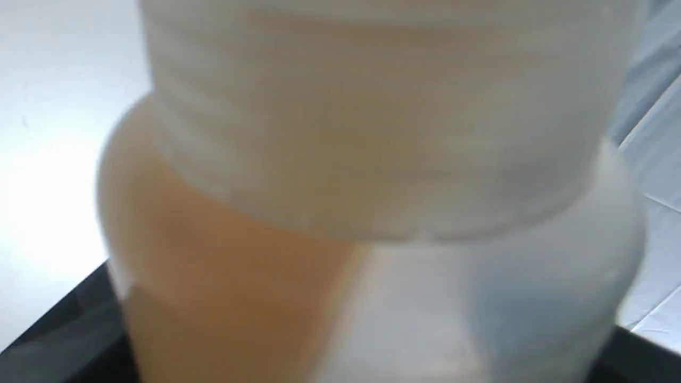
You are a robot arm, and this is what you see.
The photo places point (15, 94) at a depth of 25.7cm.
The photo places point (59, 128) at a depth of 29.6cm.
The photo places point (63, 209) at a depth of 33.8cm.
